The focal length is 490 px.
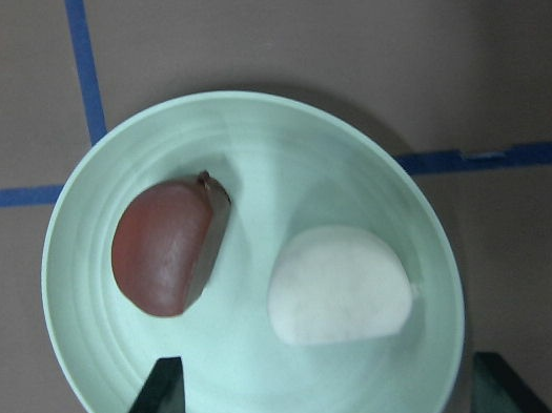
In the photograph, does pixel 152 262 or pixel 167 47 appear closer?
pixel 152 262

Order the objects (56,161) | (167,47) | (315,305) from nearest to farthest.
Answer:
(315,305)
(167,47)
(56,161)

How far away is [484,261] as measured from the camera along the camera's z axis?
0.224 meters

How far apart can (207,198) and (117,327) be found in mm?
100

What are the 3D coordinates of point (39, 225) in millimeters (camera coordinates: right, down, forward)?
(-128, 10, 266)

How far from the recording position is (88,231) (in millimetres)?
245

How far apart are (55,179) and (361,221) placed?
161 millimetres

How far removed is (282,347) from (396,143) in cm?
11.6

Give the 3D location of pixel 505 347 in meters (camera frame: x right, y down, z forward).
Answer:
(0.109, 0.067, 0.231)

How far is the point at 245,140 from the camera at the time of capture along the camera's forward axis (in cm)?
22.5

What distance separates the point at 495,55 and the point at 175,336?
0.674 feet

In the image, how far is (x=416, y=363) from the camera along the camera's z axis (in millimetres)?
226

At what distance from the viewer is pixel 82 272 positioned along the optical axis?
0.250m

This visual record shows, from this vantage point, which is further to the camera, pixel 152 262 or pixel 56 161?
pixel 56 161

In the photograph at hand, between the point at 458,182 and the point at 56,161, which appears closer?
the point at 458,182

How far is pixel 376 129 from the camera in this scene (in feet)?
0.726

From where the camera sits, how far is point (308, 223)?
232 millimetres

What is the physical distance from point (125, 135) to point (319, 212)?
0.095 metres

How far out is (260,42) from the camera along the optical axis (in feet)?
0.733

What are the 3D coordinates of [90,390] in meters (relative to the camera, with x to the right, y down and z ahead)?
(-0.094, 0.094, 0.253)

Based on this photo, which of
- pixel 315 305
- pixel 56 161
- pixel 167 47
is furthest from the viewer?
pixel 56 161

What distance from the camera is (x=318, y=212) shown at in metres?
0.230

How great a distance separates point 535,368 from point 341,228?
11.6 centimetres
